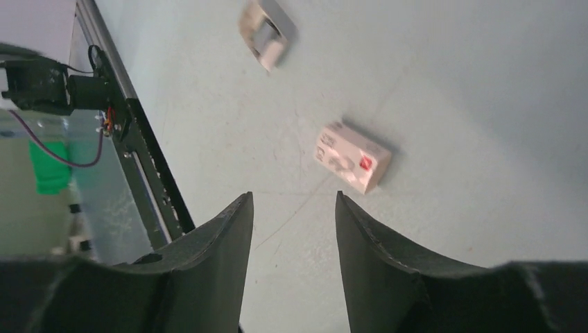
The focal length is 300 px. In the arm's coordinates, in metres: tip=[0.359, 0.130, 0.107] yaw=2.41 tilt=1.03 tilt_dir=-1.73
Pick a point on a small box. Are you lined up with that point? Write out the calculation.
Small box: at (348, 152)
Where the gripper would land if lowered vertically: (375, 181)
Gap right in the picture ≈ -0.019 m
Gap up in the picture ≈ 0.021 m
Picture right, in the arm's axes = (cos(yaw), sin(yaw)) = (cos(2.41), sin(2.41)) = (-0.744, 0.668)
Picture up, in the arm's axes = (-sin(yaw), cos(yaw)) = (-0.668, -0.744)
Move = gap right * picture right + gap up * picture up = -0.019 * (-0.744, 0.668) + 0.021 * (-0.668, -0.744) = (0.000, -0.028) m
New position = tip + move = (0.359, 0.130) + (0.000, -0.028) = (0.359, 0.102) m
Length of the move = sqrt(0.000^2 + (-0.028)^2) = 0.028 m
Lined up (within 0.02 m)? 0.028 >= 0.02, so no
